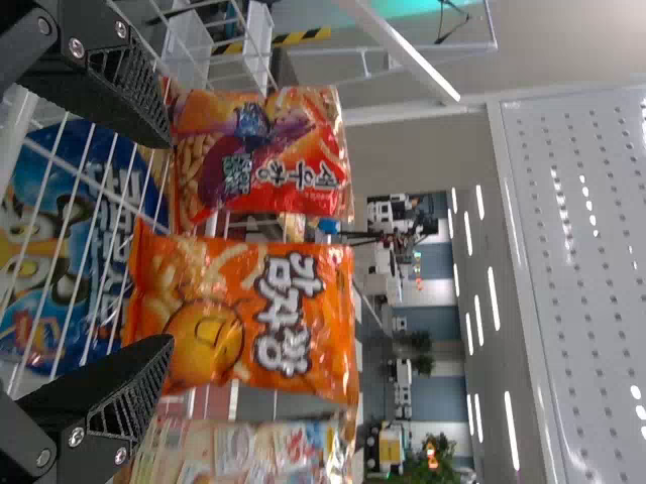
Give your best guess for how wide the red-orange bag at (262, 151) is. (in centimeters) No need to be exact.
approximately 13 centimeters

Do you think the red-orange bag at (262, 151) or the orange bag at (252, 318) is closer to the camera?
the orange bag

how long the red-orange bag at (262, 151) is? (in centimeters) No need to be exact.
approximately 19 centimeters

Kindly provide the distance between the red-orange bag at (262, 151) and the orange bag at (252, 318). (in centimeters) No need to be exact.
approximately 17 centimeters

